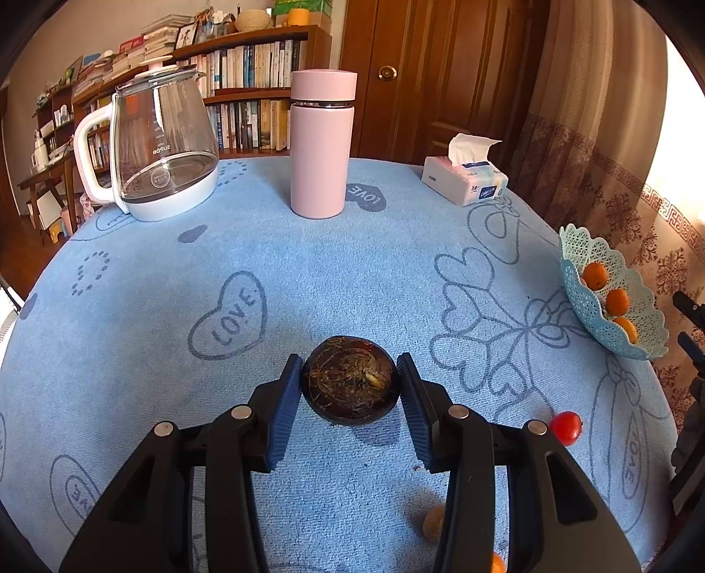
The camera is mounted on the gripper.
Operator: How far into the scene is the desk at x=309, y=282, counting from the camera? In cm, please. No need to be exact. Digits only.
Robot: 22
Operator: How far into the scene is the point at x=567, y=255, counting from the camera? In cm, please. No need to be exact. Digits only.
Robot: 27
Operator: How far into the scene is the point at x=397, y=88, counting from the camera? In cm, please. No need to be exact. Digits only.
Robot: 88
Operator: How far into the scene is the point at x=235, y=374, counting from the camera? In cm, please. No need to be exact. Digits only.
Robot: 16
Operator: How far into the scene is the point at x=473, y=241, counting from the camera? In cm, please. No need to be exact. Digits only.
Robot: 29
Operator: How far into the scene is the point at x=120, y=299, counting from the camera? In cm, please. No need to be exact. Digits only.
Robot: 18
